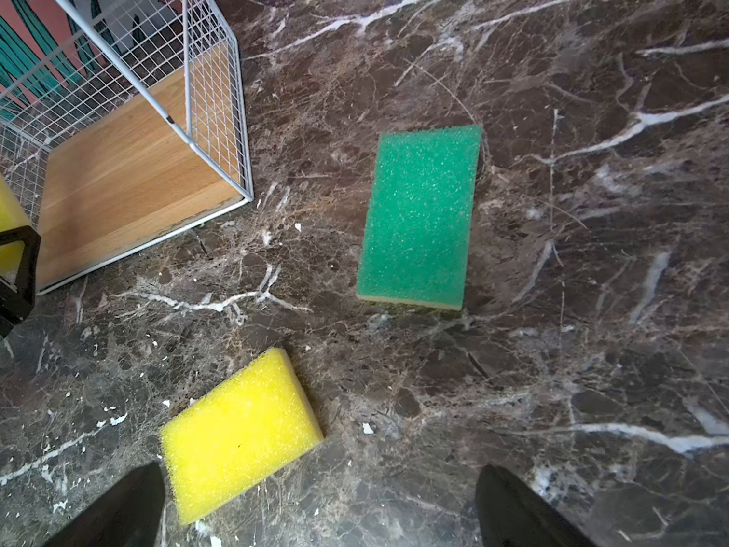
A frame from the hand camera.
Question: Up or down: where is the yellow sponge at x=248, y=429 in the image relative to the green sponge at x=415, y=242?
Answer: down

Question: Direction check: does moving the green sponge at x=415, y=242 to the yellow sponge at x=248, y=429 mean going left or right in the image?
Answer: left

